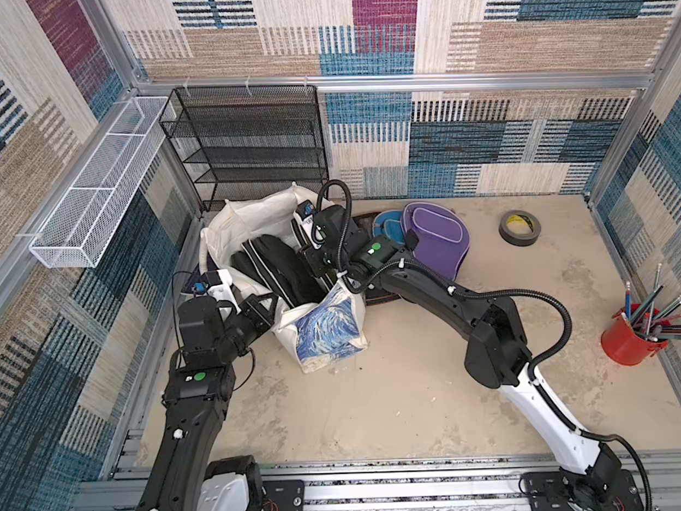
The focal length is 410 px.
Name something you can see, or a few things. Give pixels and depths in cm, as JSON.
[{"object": "black tape roll", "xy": [517, 228], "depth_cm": 115.5}, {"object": "black wire mesh shelf", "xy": [228, 140], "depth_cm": 110.0}, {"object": "white wire mesh basket", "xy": [79, 231], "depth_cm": 71.4}]
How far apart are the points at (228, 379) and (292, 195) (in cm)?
41.8
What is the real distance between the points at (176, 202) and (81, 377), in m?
0.531
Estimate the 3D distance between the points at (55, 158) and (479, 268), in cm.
92.0
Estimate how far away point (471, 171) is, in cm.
120.3
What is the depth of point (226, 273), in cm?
74.6
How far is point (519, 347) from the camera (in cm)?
64.1
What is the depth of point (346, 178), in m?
1.204
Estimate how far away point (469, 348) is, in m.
0.602
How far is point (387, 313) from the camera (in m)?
1.004
